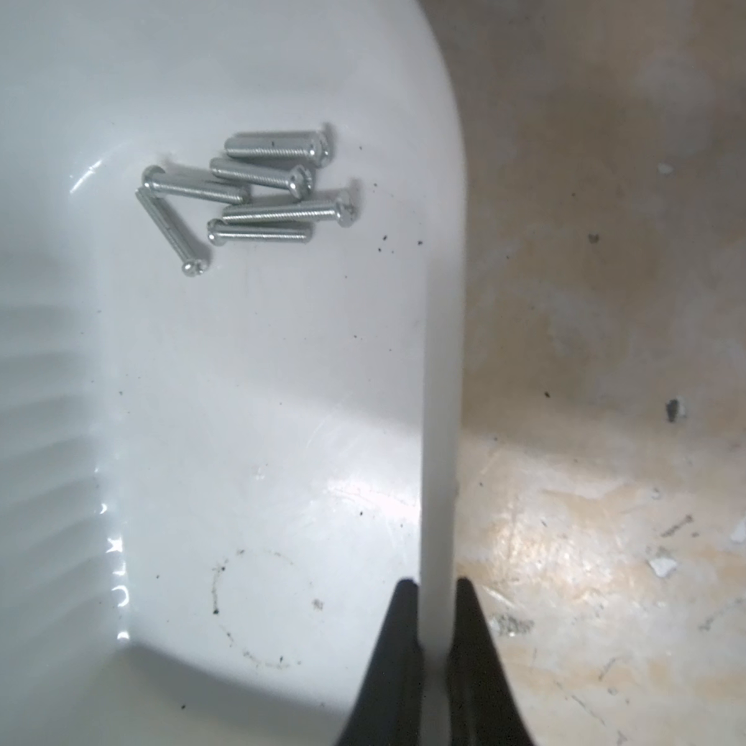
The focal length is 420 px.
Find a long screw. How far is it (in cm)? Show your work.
Pixel: (160, 182)
Opposite edges: (142, 176), (248, 200)
Span in pixels = √((248 - 142)² + (200 - 176)²) = 109 px
True span ≈ 3.5 cm
Distance = focal length × true span / span in pixels = 420 × 3.5 / 109 = 13.5 cm
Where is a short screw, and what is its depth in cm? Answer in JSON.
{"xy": [293, 234], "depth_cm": 13.1}
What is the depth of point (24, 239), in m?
0.135
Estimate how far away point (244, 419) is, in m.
0.148
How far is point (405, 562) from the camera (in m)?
0.152
